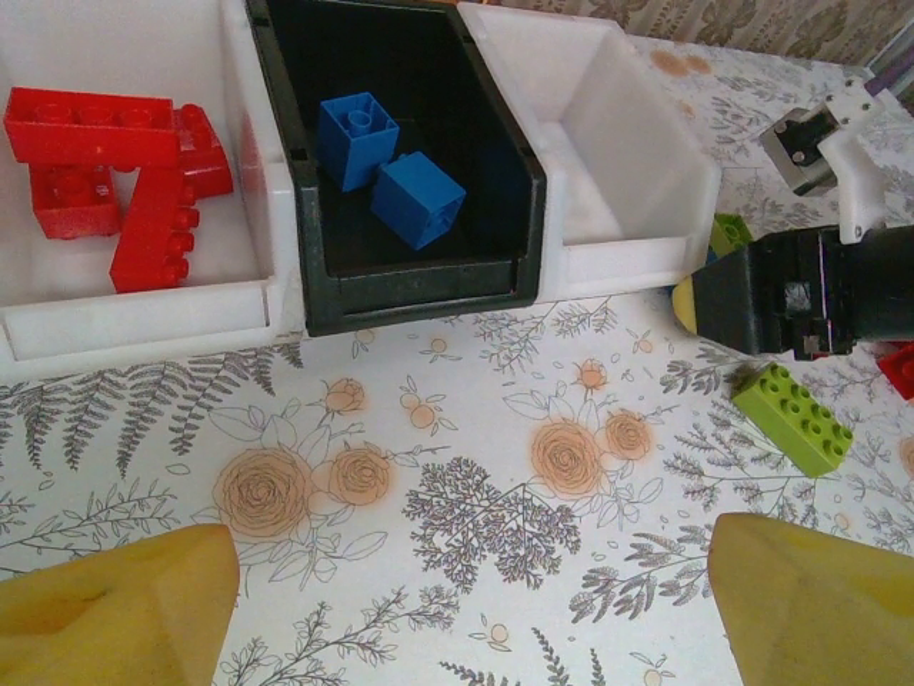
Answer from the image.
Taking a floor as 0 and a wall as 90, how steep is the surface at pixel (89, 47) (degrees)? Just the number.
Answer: 84
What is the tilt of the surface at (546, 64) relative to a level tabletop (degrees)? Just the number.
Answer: 86
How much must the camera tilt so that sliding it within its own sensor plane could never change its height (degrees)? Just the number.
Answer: 34
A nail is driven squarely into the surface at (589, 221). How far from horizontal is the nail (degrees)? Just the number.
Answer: 88
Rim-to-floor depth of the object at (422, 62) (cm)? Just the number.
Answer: 7.4
